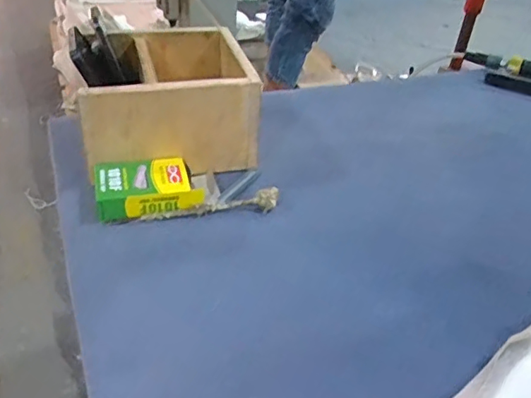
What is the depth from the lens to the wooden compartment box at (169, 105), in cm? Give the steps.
Edges: (78, 104), (260, 104)
Real size across the view: about 25.1 cm
Size in pixels = 260 - 78 = 182 px
Focal length: about 550 px
Depth = focal length * real size / size in pixels = 550 * 25.1 / 182 = 75.9 cm
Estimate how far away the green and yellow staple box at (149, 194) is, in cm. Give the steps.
Edges: (95, 204), (205, 190)
Real size across the view: about 13.6 cm
Size in pixels = sqrt((205 - 95)^2 + (204 - 190)^2) = 111 px
Depth = focal length * real size / size in pixels = 550 * 13.6 / 111 = 67.4 cm
